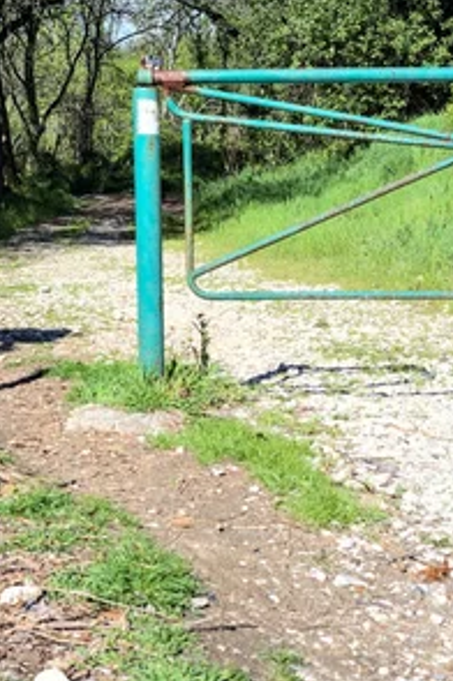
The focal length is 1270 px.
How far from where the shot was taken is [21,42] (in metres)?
27.2

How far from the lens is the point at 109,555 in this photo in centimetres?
396

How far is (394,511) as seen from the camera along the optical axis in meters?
4.64

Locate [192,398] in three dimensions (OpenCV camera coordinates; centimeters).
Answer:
(-16, 27, 601)

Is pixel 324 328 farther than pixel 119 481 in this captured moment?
Yes

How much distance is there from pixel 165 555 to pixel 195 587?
9.6 inches

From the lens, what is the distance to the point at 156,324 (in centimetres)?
607

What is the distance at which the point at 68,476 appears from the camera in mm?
4877

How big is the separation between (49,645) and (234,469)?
180 centimetres

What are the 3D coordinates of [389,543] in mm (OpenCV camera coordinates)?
(550, 688, 4317)

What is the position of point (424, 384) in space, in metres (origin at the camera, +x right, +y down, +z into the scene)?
(1.01, 0.22, 6.54)

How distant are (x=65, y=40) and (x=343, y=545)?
26.6 meters

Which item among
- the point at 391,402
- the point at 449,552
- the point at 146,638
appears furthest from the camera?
the point at 391,402

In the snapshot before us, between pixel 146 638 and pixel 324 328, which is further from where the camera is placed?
pixel 324 328

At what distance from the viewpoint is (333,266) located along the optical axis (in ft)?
34.7

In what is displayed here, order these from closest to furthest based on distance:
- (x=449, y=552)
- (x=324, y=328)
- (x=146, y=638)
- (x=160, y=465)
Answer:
1. (x=146, y=638)
2. (x=449, y=552)
3. (x=160, y=465)
4. (x=324, y=328)

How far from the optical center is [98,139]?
1329 inches

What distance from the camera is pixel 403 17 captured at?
18.6m

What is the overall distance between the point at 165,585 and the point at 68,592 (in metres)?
0.29

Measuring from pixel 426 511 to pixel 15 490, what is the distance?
1493 millimetres

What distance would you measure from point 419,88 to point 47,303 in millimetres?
10517

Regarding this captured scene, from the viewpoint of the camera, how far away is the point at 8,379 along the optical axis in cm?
655

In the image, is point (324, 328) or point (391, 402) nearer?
point (391, 402)
